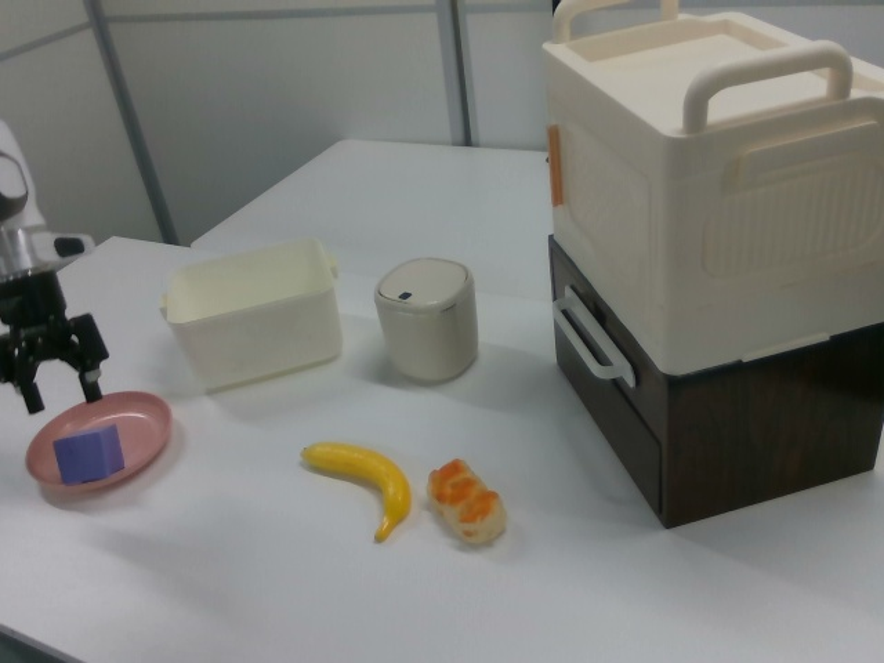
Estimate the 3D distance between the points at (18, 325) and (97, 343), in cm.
9.9
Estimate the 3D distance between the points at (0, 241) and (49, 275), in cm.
6.5
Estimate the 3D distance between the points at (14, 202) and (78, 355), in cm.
19.8
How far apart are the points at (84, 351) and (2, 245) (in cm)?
15.0
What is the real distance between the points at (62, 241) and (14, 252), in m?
0.055
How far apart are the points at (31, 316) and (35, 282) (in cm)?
4.1
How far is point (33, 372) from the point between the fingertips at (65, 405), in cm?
6.2
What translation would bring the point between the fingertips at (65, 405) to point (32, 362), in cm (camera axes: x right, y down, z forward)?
-4.2, -5.3, 0.2
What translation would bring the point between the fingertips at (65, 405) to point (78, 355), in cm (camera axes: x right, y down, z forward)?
2.2, -6.2, -1.6
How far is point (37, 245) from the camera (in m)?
0.978
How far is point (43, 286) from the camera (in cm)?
98.9
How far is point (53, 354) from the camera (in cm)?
99.9
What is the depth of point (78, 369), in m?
0.999
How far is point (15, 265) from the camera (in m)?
0.965
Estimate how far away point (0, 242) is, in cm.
95.8
